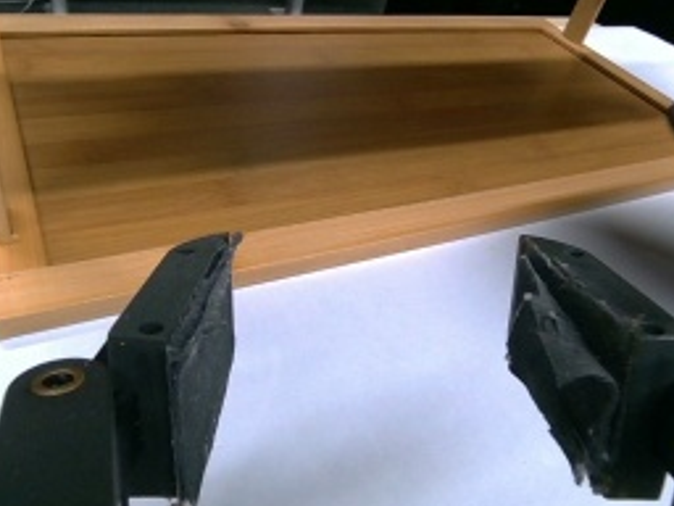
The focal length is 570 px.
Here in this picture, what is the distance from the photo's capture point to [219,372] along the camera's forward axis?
9.1 centimetres

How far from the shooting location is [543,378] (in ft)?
0.289

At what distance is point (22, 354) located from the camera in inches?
7.11

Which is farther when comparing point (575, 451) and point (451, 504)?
point (451, 504)

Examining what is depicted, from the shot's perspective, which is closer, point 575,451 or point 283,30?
point 575,451

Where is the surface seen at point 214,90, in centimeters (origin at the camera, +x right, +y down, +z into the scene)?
(-6.8, -9.0, 31.5)

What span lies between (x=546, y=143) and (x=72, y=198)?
10.54 inches

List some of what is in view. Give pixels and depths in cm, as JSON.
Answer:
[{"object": "bottom shelf", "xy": [296, 106], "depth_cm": 32.0}]

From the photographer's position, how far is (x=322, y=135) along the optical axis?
0.304 metres

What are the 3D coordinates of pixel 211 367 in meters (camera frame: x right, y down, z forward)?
(-0.019, 0.017, 0.087)

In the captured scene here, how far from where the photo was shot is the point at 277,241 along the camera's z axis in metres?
0.231

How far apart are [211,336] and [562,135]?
1.083ft

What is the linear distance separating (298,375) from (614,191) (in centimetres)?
22.2

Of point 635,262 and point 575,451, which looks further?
point 635,262

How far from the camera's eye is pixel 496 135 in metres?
0.344

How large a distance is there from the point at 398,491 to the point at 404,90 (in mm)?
259

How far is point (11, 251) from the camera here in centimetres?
19.9

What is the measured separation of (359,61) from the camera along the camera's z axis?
15.04 inches
